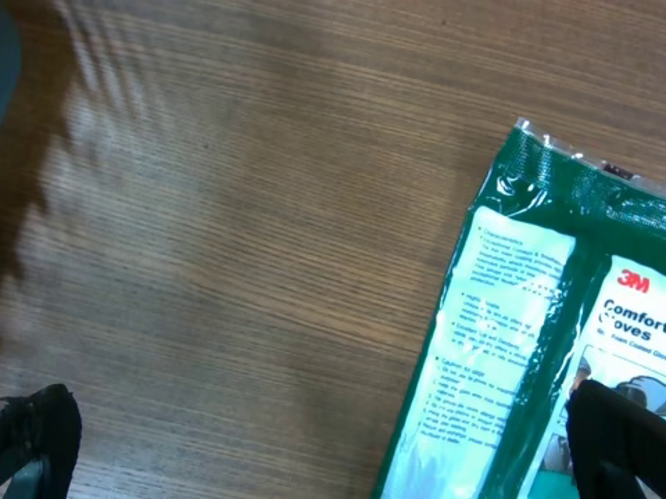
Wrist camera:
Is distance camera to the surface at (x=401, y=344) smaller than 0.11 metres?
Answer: no
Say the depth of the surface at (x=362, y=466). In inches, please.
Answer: 8.9
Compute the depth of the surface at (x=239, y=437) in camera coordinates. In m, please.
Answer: 0.226
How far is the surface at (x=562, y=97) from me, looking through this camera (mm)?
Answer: 239
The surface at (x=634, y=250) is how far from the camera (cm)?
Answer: 22.2
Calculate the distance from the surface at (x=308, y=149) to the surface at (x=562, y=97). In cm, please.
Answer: 13.8
